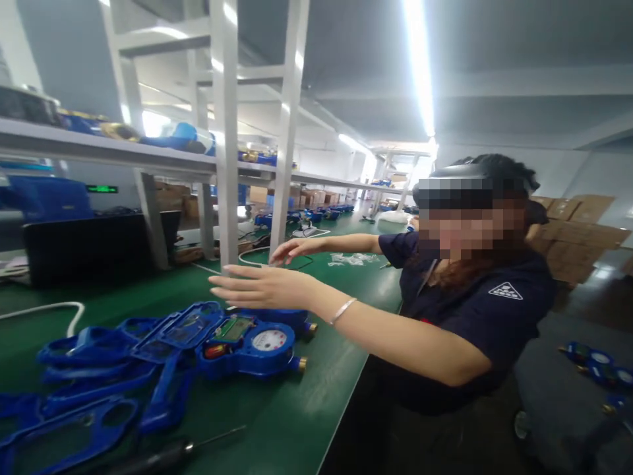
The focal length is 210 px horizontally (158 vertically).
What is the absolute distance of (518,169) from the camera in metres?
0.339

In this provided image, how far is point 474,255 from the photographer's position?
0.378 m

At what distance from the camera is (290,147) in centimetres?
57.9

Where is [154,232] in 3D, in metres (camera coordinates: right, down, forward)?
(-0.519, -0.021, 0.769)

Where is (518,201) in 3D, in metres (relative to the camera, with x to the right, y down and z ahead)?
(0.371, -0.088, 0.334)

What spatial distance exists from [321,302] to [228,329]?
0.196m

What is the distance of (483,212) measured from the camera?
367 mm

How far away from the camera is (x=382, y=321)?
26.3cm

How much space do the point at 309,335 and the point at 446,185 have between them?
53.4 cm

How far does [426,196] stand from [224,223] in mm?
492

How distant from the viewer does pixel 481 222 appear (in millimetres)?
370

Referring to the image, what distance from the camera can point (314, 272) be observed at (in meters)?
0.846

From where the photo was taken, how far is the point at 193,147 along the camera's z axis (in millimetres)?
531

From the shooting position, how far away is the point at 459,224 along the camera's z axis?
0.397m

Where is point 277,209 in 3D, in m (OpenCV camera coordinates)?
(-0.113, -0.111, 0.651)
